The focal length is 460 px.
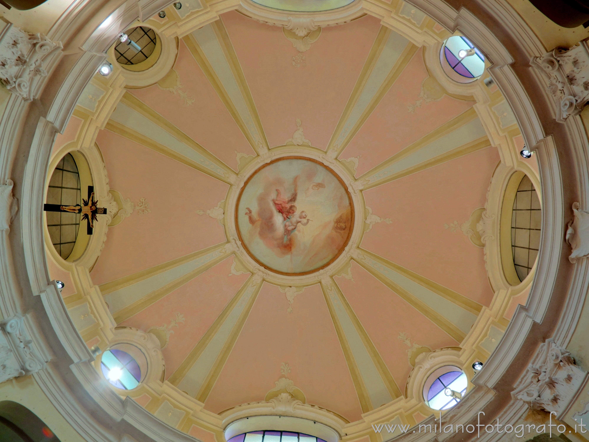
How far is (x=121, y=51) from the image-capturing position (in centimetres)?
1132

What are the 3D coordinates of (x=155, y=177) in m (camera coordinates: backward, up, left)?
(-13.88, 1.31, 4.20)

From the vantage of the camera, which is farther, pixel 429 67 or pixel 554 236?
pixel 429 67

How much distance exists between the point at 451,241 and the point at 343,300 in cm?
381

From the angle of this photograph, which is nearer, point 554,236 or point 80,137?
point 554,236

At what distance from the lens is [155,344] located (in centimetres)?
1270

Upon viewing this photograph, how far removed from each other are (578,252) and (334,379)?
320 inches

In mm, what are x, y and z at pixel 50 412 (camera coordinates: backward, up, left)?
(-8328, -3482, 4426)

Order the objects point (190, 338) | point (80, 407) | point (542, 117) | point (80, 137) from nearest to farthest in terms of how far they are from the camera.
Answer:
point (542, 117) < point (80, 407) < point (80, 137) < point (190, 338)

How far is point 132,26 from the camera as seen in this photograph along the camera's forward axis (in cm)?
833

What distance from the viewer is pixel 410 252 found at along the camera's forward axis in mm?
14352

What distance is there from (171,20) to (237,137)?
177 inches

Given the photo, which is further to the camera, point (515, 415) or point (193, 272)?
point (193, 272)

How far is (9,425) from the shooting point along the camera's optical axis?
812cm

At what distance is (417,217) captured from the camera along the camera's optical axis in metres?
14.3

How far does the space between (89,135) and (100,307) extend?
436 centimetres

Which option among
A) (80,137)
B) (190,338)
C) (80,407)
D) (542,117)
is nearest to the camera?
(542,117)

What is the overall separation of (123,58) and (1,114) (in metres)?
5.58

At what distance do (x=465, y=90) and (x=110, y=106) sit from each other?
343 inches

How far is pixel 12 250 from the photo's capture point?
24.6 feet

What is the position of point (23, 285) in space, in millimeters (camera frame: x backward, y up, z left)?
(-7727, -1088, 4575)

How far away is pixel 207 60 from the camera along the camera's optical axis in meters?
12.6

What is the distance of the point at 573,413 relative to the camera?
7215 millimetres
